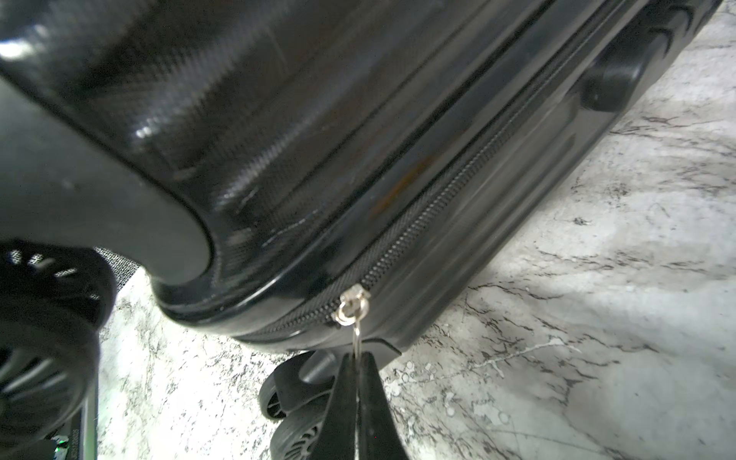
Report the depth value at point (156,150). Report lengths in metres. Point (156,150) sits about 0.055 m away.
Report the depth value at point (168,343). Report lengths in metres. Point (168,343) sits about 0.356 m away.
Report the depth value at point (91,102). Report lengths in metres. Point (91,102) sits about 0.049 m away.
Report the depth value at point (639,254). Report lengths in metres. Point (639,254) sits about 0.153 m away.
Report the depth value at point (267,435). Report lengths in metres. Point (267,435) sits about 0.214 m away.
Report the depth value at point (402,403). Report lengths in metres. Point (402,403) sits about 0.176 m away.
